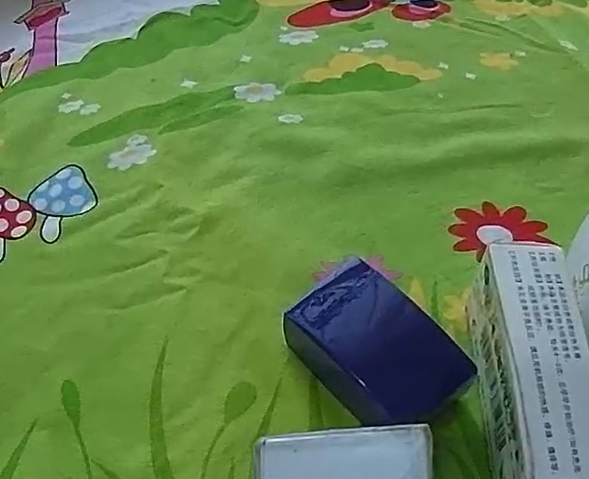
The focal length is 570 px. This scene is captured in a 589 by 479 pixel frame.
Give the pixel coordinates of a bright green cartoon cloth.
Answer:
[190,234]

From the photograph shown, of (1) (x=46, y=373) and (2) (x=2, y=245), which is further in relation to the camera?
(2) (x=2, y=245)

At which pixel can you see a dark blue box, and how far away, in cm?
(377,347), 14.6 cm

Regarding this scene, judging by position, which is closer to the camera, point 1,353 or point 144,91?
point 1,353

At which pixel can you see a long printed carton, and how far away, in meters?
(538, 383), 0.127 meters

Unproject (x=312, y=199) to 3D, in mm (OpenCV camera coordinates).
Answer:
(7, -15, 212)

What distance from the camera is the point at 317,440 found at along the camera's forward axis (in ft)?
0.330

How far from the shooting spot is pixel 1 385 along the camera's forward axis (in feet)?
0.557

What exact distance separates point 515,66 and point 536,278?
16.7cm

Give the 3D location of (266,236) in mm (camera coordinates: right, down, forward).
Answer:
(-10, -1, 201)

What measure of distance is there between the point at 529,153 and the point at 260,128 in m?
0.115

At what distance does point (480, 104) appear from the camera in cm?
24.9

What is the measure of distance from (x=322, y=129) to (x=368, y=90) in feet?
0.119

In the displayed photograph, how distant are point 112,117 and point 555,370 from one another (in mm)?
215

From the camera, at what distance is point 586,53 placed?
0.286m

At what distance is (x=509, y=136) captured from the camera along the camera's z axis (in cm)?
23.4

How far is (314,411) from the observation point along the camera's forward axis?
0.159m

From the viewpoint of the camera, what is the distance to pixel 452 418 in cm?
15.5

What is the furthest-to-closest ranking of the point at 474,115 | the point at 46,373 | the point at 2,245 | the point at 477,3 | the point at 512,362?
1. the point at 477,3
2. the point at 474,115
3. the point at 2,245
4. the point at 46,373
5. the point at 512,362

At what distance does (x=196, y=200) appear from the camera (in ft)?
0.703
